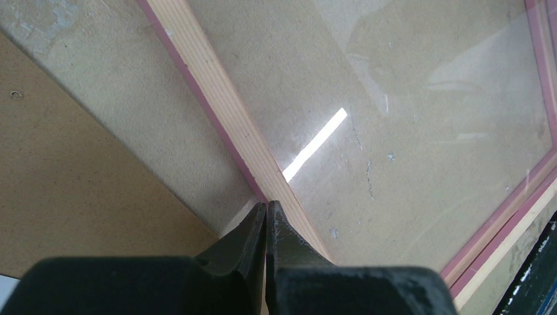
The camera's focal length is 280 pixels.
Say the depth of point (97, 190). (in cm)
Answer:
13.0 centimetres
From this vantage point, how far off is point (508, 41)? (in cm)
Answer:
26.0 centimetres
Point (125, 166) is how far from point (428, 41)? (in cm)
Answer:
22.6 centimetres
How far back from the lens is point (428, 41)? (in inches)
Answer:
8.5 inches
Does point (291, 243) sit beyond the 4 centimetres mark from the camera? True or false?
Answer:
true
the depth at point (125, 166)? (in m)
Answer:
0.134 metres
